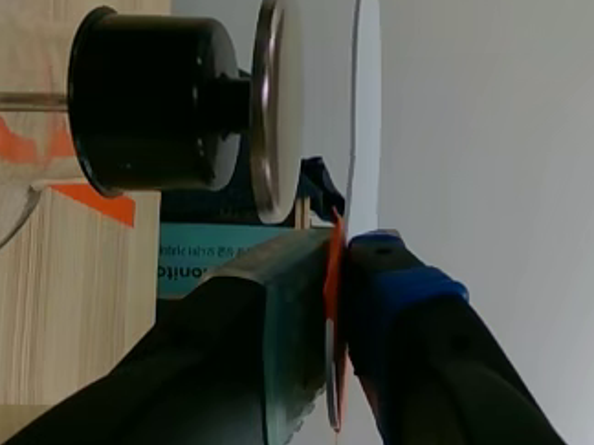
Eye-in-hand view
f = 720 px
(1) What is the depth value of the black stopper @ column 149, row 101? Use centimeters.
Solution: 14.3 cm.
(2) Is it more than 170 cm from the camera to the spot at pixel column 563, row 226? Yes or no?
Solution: No.
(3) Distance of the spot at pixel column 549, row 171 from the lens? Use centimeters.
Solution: 107.4 cm.
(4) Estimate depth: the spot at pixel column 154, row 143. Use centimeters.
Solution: 14.5 cm.
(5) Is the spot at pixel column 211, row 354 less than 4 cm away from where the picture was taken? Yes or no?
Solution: No.
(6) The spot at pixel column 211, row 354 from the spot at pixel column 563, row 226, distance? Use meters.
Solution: 1.127 m.
